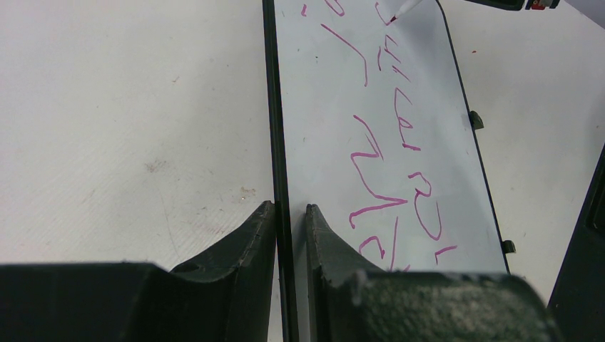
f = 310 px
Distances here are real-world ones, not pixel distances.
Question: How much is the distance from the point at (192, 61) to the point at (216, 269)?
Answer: approx. 0.340 metres

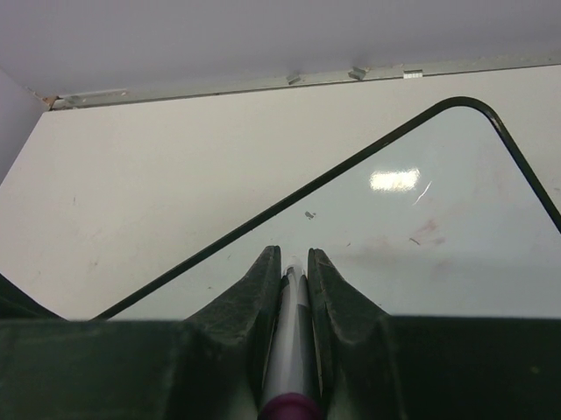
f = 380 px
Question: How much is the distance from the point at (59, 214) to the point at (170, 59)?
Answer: approx. 0.294 metres

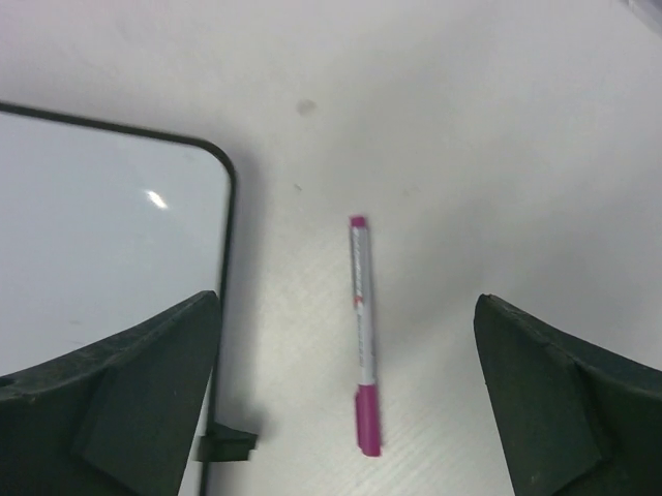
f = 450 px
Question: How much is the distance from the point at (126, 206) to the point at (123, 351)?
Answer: approx. 0.167 metres

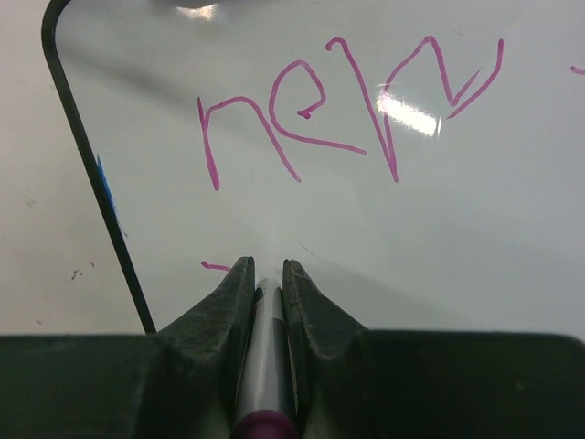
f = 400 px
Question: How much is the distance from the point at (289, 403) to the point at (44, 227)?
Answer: approx. 0.324 metres

